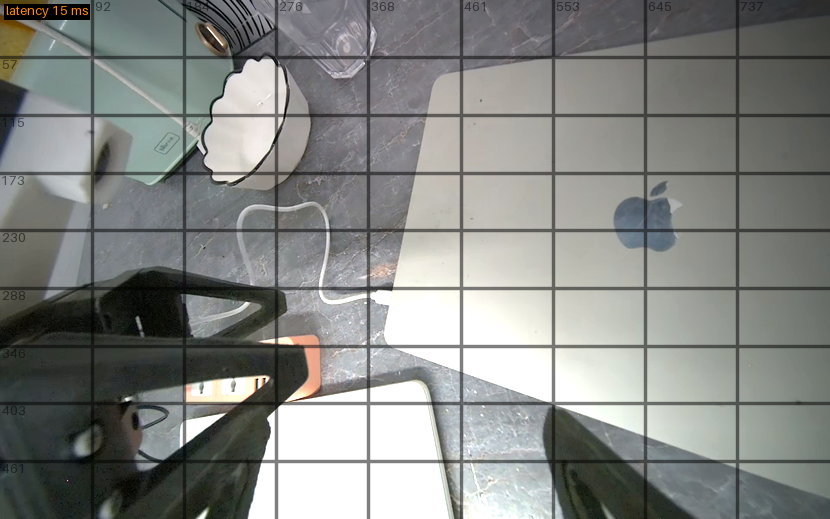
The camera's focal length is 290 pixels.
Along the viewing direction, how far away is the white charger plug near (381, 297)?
~23.7cm.
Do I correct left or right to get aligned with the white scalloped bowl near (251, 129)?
Left.
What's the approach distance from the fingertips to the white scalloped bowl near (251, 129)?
~32.6cm.
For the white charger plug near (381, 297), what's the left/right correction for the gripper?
Left 2.2cm.
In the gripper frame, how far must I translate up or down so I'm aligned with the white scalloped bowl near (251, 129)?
Up 6.0cm.
